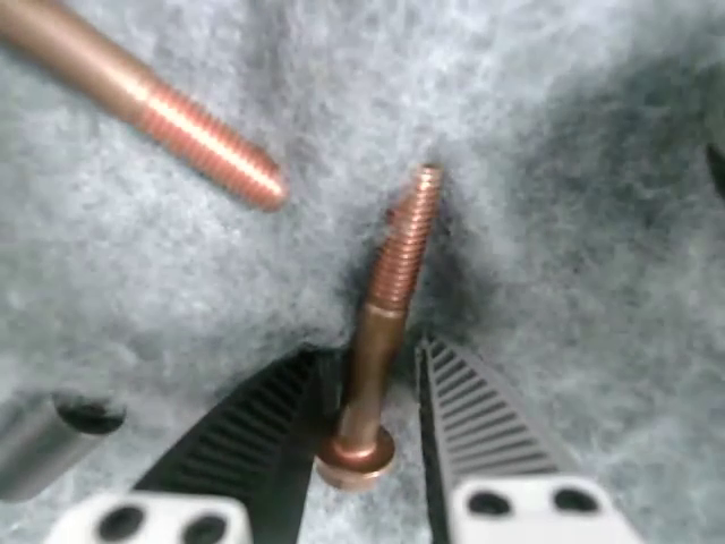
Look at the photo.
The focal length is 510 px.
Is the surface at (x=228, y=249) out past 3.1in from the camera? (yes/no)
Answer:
yes
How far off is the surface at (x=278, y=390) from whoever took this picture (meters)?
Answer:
0.108
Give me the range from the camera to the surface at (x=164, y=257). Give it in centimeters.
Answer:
10.3
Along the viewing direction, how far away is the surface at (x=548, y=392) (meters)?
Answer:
0.126
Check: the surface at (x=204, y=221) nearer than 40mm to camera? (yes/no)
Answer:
no
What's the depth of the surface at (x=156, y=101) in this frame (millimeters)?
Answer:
84
